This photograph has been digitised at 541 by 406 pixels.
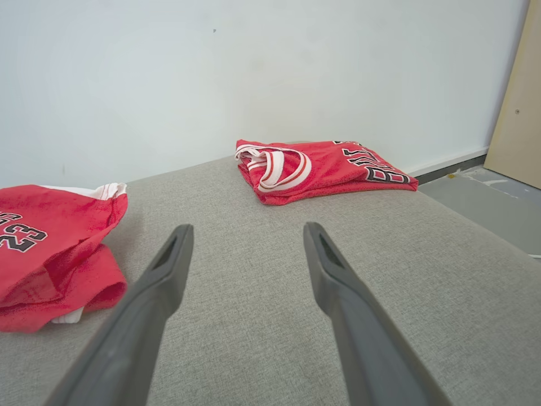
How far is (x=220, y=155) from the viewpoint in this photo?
2.231ft

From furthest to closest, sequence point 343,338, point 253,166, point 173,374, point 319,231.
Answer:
point 253,166
point 173,374
point 319,231
point 343,338

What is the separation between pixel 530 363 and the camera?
16.5 centimetres

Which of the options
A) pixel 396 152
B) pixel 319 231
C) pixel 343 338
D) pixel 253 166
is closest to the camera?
pixel 343 338

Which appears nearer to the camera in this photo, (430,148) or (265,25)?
(265,25)

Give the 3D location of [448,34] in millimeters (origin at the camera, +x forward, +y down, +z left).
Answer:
(771, -450, -475)

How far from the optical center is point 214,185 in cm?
38.7

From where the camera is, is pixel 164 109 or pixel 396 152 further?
pixel 396 152

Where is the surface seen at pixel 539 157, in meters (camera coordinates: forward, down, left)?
(0.881, -0.144, -0.841)

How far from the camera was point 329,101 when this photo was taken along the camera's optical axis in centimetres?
72.9

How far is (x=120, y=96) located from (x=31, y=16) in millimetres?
182

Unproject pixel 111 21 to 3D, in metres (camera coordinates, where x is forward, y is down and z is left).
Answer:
(0.505, -0.332, 0.289)

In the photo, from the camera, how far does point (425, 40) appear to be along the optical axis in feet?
2.478

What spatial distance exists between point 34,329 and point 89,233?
3.36 inches

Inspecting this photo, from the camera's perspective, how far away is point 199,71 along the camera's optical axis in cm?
59.3

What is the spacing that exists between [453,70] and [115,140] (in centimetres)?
92.0

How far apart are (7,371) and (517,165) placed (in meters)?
1.298

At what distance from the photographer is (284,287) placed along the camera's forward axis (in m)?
0.222

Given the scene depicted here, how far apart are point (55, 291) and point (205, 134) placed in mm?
512

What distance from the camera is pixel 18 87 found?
487mm

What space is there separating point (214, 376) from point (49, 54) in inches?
24.23

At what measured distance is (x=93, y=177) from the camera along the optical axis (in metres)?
0.596

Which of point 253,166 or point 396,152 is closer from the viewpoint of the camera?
point 253,166
